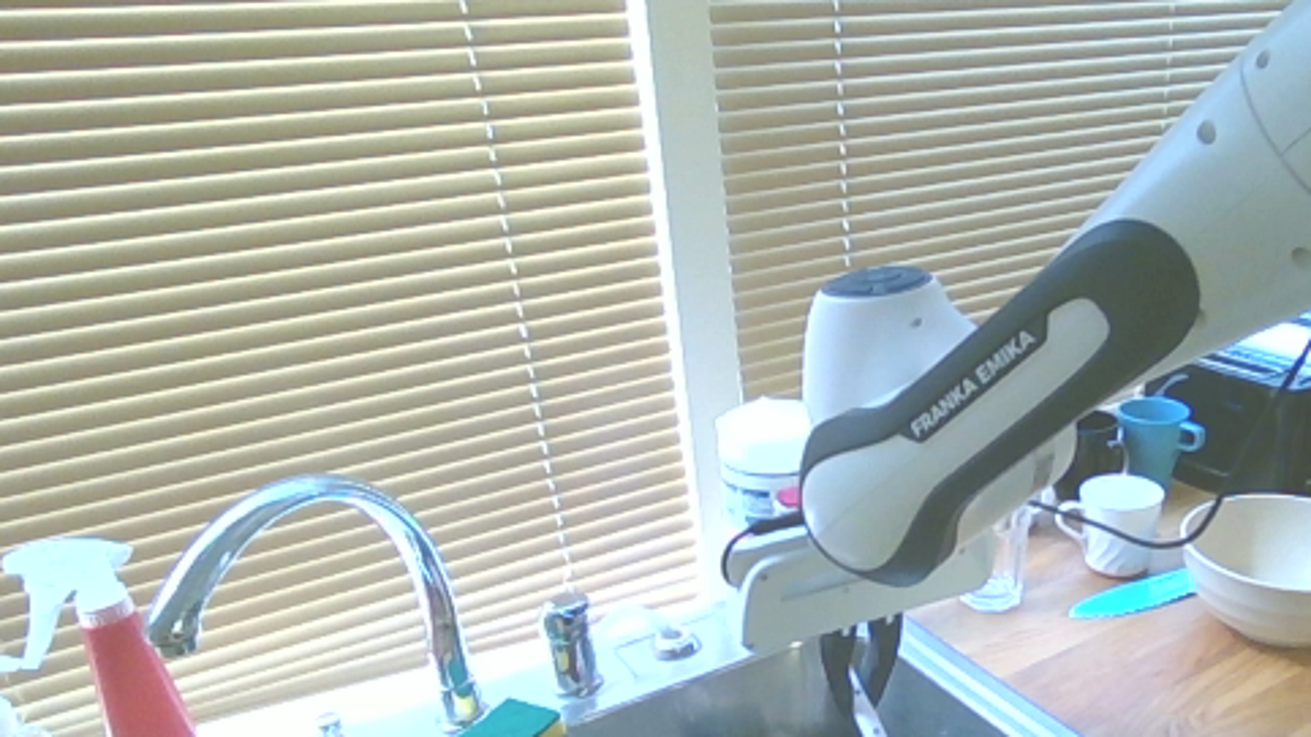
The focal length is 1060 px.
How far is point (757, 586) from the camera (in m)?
0.70
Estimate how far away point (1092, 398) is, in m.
0.46
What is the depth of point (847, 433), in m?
0.54
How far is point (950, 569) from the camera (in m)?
0.77
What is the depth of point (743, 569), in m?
0.71
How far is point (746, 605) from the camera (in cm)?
70.9
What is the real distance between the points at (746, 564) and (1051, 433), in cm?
28.5
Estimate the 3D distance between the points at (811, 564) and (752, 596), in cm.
4.6
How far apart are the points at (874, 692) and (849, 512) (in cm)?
30.3
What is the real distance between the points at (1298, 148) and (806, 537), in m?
0.40
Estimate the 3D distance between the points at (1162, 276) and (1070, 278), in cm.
3.8
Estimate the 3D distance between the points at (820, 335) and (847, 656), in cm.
25.7
